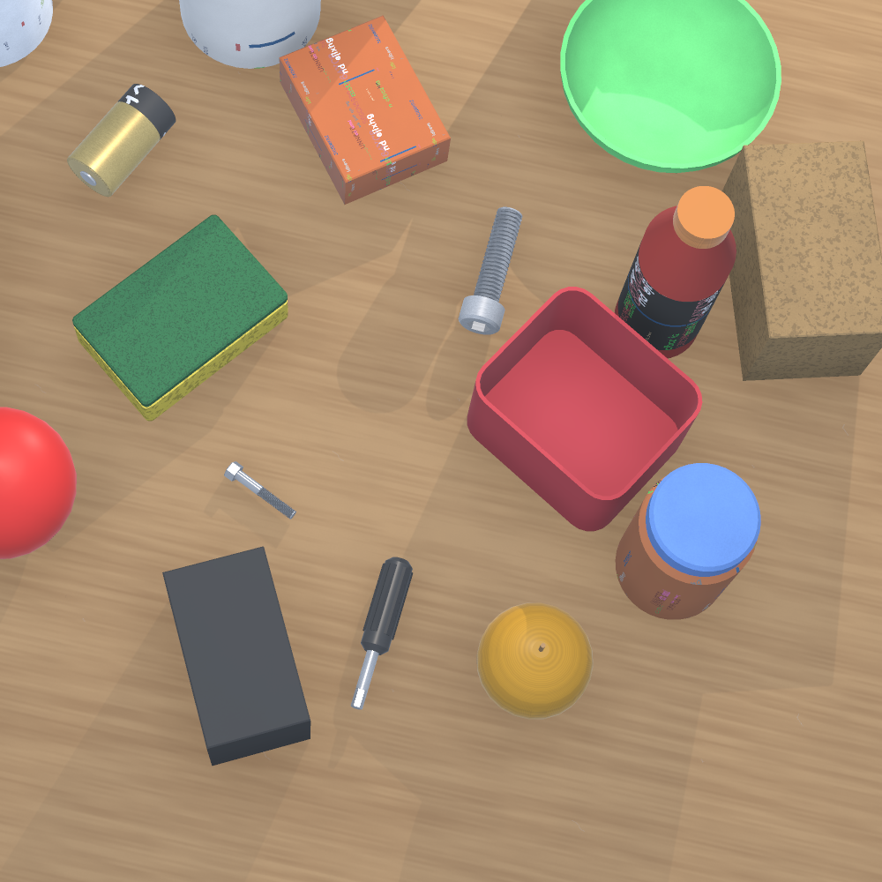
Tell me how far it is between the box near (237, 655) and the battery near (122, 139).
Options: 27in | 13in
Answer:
13in
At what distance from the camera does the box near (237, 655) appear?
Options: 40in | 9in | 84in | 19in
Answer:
40in
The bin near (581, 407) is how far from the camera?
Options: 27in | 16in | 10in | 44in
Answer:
44in
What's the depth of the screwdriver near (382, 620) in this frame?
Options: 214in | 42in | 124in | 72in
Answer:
42in
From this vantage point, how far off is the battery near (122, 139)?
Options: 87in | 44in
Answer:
44in
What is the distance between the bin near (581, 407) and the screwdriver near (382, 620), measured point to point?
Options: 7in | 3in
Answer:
7in
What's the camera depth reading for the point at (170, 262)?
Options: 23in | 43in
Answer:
43in
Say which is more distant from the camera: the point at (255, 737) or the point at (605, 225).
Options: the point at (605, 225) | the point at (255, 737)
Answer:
the point at (605, 225)
